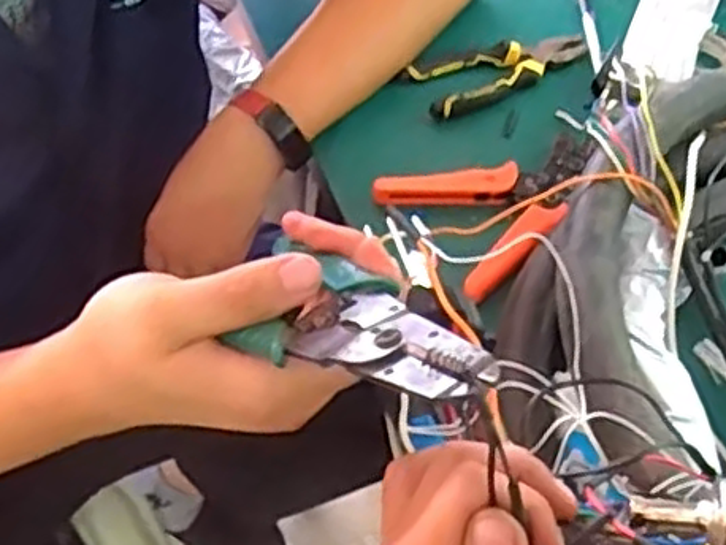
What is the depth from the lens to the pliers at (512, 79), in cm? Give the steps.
Opposite edges: (397, 80), (579, 35)
Physical size across the view ≈ 16.3 cm
Size in pixels = √((579 − 397)² + (80 − 35)²) = 187 px
Focal length ≈ 950 px
Depth = focal length × physical size / size in pixels = 950 × 16.3 / 187 = 82.8 cm
